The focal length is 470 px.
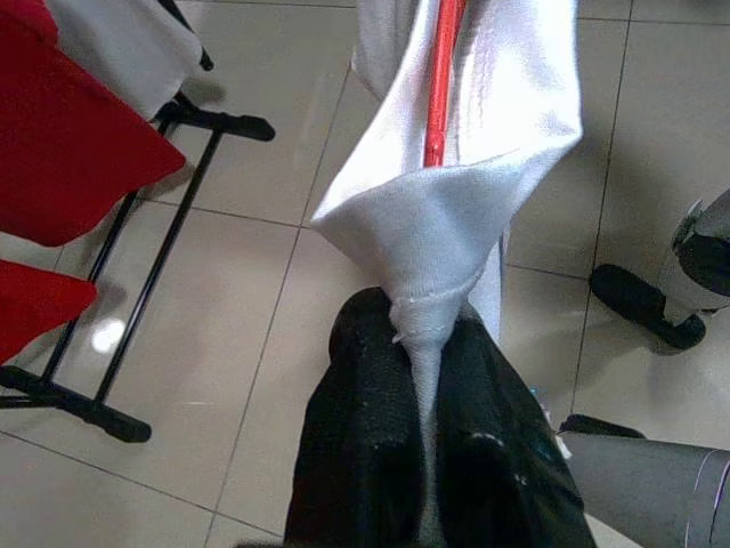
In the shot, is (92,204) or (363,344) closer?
(363,344)

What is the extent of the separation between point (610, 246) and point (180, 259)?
83.0cm

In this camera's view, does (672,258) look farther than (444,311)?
Yes

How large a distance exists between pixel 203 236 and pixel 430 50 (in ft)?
3.098

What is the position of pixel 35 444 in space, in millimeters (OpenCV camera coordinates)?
(-663, 334, 910)

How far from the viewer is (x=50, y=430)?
0.905 metres

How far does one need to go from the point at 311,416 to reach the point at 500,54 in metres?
0.069

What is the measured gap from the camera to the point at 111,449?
87.7 cm

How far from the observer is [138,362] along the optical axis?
2.993ft

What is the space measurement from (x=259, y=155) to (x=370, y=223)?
970 millimetres

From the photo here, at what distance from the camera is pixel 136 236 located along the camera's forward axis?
0.988 metres

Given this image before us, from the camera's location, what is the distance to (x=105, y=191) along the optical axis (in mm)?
822

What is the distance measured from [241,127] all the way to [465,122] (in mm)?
988

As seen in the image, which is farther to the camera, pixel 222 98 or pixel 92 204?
pixel 222 98

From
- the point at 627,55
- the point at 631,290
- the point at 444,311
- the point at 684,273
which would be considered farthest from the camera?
the point at 627,55

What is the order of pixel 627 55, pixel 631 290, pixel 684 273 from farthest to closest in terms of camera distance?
pixel 627 55, pixel 631 290, pixel 684 273

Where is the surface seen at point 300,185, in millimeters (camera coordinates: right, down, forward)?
(-142, -182, 940)

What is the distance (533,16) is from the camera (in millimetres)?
78

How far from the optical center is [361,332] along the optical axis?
0.223ft

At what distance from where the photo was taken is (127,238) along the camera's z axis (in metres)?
0.993

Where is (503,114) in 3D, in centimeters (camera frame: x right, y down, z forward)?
(2.3, -2.7, 7.9)

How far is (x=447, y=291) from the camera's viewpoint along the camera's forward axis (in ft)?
0.215
